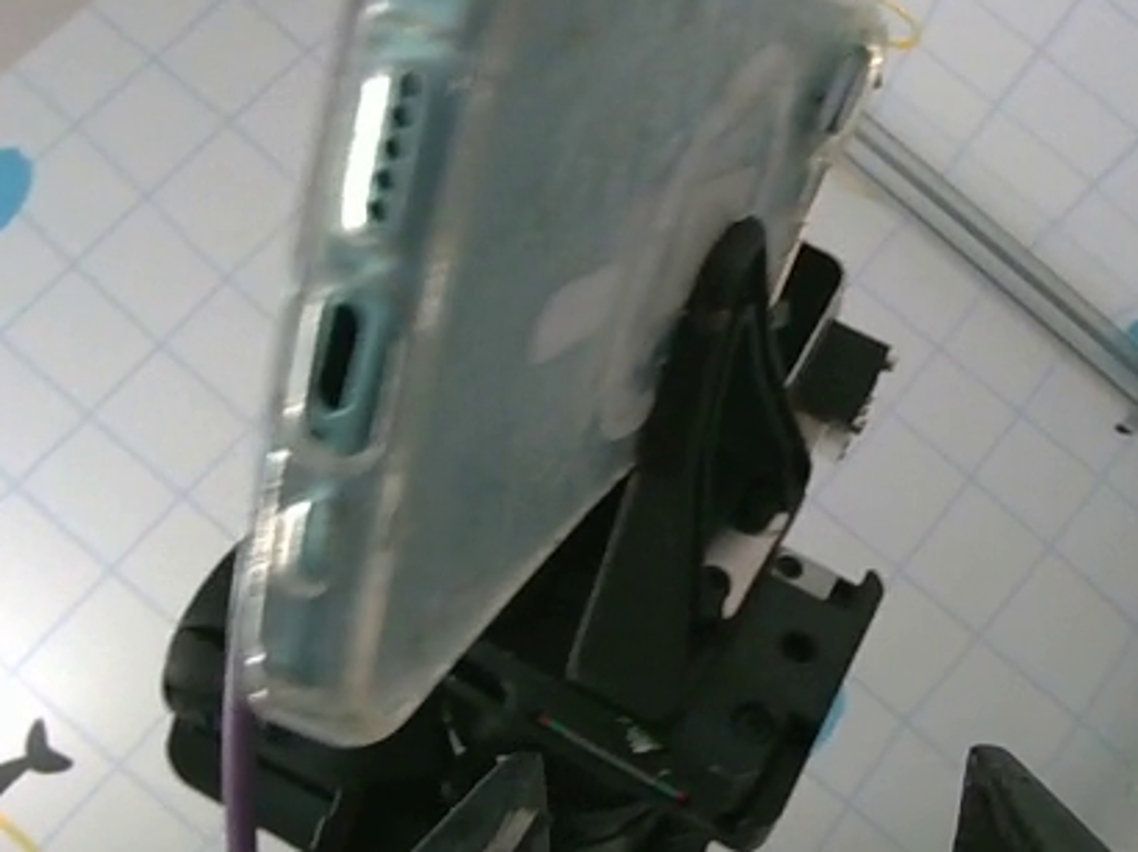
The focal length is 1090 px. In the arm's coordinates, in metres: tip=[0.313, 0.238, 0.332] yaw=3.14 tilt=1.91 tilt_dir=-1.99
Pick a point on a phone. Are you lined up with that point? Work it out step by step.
Phone: pixel (589, 76)
Going straight down, the gripper lands at: (755, 806)
Offset right in the picture ≈ 0.037 m (as if seen from straight overhead; perspective puts the point's pixel left of the landing spot)
Offset up in the picture ≈ -0.013 m (as if seen from straight overhead; perspective puts the point's pixel above the landing spot)
Picture right, in the arm's axes = (cos(yaw), sin(yaw)) = (cos(3.14), sin(3.14)) = (-1.000, 0.002)
Picture up, in the arm's axes = (-sin(yaw), cos(yaw)) = (-0.002, -1.000)
Move = offset right · picture right + offset up · picture up = 0.037 · (-1.000, 0.002) + (-0.013) · (-0.002, -1.000) = (-0.037, 0.013) m
Target = tip + move = (0.313, 0.238) + (-0.037, 0.013) = (0.276, 0.251) m
Length of the move = √((-0.037)² + 0.013²) = 0.039 m
Lined up (within 0.02 m)? 0.039 ≥ 0.02, so no
